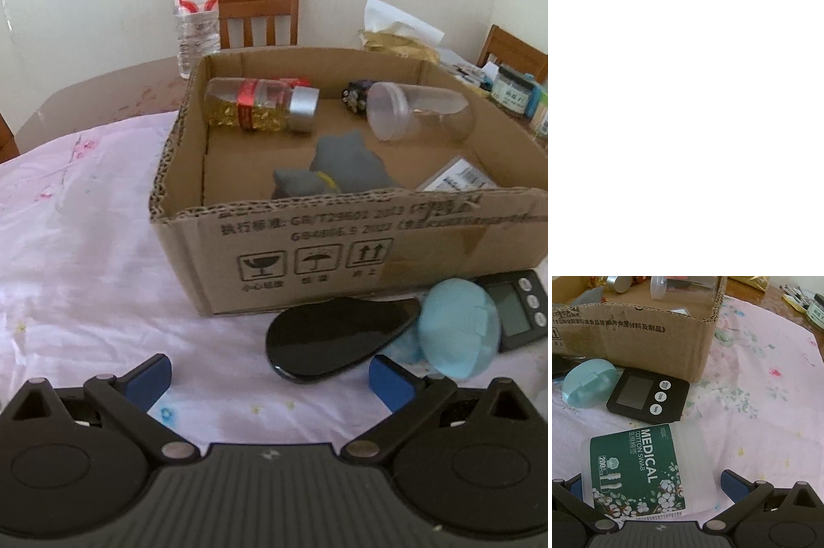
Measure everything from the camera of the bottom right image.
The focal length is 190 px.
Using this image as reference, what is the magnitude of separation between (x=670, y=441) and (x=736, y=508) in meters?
0.07

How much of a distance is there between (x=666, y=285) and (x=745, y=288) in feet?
0.85

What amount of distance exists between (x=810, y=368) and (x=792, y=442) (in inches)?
5.82

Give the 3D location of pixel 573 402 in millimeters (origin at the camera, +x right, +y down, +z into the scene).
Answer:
(-103, -11, 150)

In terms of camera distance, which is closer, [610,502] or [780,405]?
[610,502]

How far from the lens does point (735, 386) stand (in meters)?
0.20

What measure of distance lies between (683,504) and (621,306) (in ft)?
0.48

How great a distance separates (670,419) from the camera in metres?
0.16

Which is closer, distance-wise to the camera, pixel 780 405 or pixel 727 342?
pixel 780 405

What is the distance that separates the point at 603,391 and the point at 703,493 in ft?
0.40

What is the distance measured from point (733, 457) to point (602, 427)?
0.393ft

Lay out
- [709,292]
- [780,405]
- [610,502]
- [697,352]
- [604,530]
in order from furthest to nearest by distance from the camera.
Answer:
1. [709,292]
2. [780,405]
3. [697,352]
4. [610,502]
5. [604,530]

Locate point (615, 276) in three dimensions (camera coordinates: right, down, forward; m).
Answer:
(-0.101, -0.213, 0.219)

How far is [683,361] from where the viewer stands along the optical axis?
6.33 inches

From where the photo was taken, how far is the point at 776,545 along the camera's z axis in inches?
1.64

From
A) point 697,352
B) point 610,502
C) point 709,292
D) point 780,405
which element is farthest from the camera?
point 709,292

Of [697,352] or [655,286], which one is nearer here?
[697,352]

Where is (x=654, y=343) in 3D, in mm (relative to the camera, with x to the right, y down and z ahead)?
(-27, -58, 149)

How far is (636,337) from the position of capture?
0.15 meters

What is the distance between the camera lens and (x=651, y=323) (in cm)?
13.2

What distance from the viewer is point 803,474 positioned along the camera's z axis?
0.532ft

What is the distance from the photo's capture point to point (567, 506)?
0.180 ft

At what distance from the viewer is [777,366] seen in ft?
0.76
